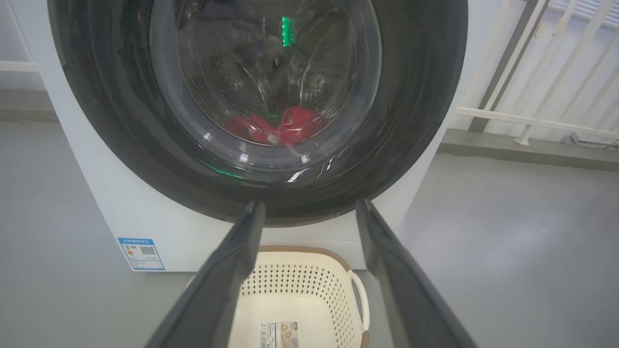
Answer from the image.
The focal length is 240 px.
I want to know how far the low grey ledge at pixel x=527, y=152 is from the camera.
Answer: 1.261 m.
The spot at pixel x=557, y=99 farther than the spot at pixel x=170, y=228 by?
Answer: 0.801 m.
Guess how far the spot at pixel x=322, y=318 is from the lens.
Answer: 0.509 m.
